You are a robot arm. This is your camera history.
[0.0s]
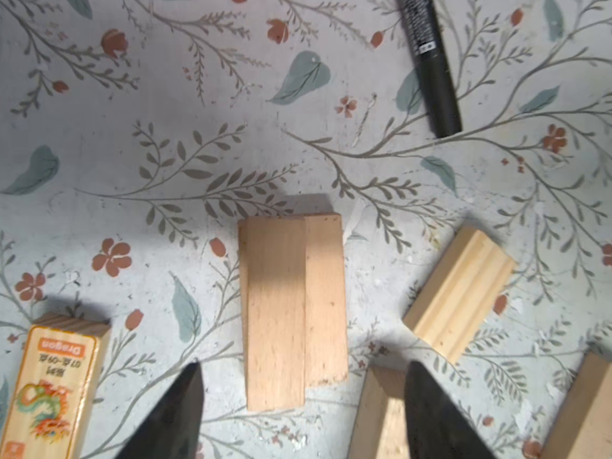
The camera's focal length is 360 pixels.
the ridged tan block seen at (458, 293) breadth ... 3.4 cm.
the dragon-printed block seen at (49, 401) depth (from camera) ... 15.2 cm.
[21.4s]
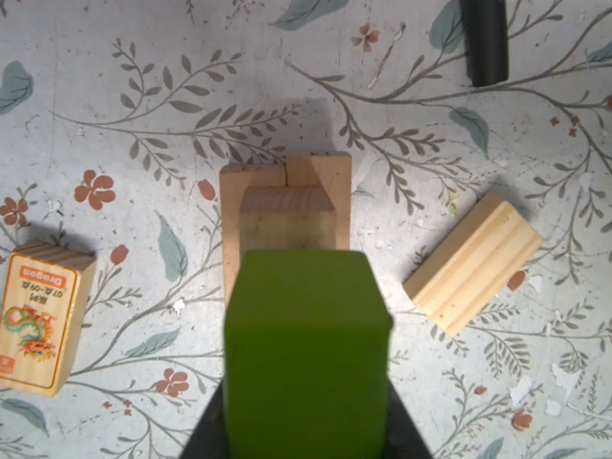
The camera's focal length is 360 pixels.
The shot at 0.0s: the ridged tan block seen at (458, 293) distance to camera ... 18.3 cm.
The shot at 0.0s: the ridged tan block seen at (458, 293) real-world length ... 5.9 cm.
